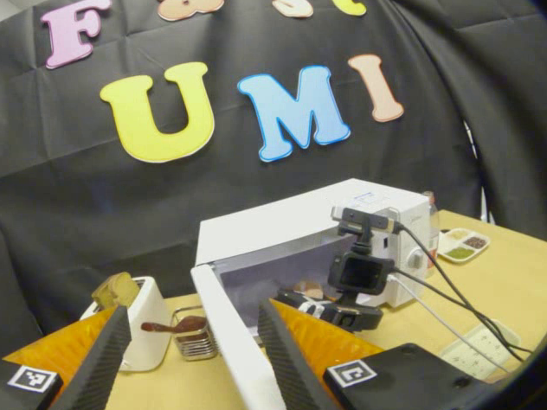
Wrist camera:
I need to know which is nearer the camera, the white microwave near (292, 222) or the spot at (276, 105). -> the white microwave near (292, 222)
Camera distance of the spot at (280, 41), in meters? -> about 0.852m
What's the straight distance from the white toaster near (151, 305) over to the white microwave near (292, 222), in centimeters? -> about 35.1cm
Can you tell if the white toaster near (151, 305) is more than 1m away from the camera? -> no
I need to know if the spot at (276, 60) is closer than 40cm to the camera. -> no
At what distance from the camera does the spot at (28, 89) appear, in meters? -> about 0.559m
